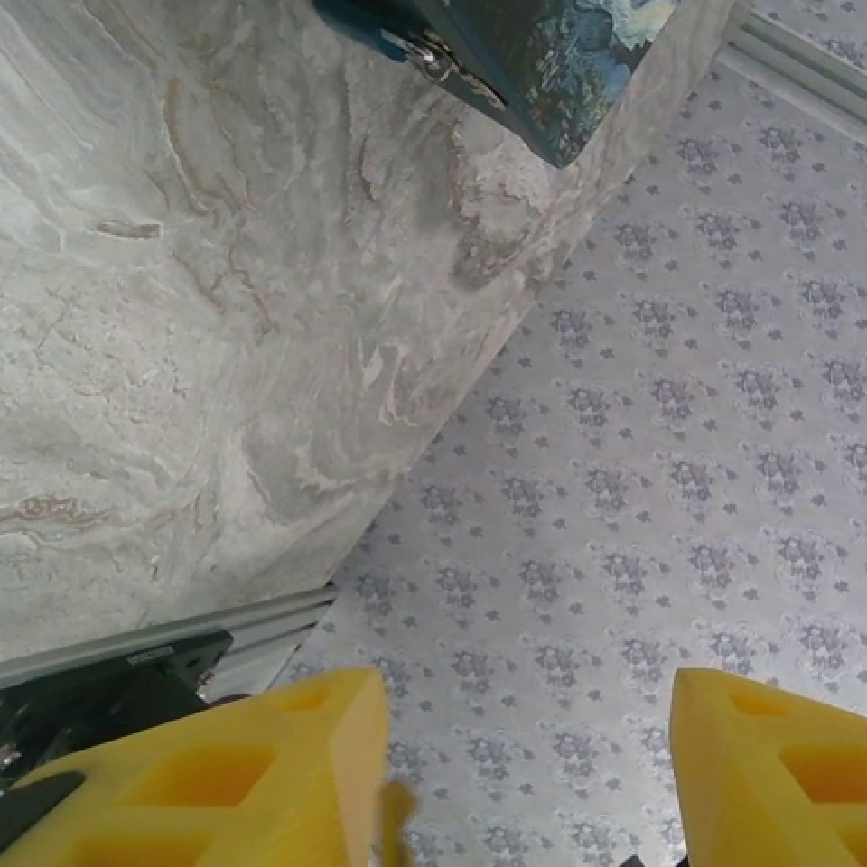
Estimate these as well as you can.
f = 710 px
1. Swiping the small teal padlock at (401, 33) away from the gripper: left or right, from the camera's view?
left
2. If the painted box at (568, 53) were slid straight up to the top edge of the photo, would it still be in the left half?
no
